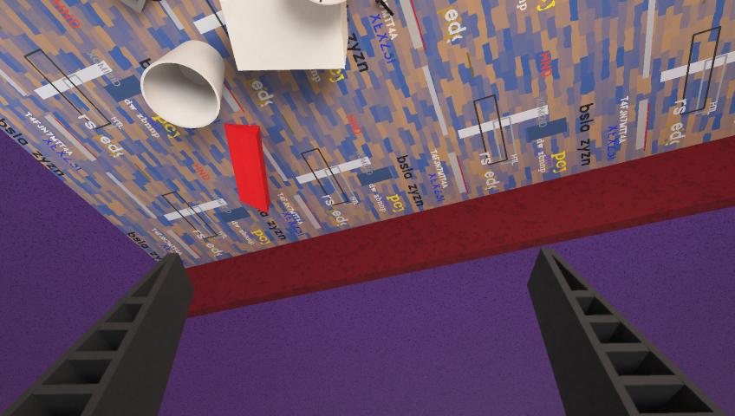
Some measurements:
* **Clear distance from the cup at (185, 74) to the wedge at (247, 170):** 6.0cm
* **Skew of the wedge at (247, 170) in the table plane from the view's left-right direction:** 86°
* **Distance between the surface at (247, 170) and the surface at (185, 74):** 16.4cm
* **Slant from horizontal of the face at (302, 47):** 0°
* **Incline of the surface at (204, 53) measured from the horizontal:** 80°
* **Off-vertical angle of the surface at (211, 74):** 9°
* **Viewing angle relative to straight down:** 46°
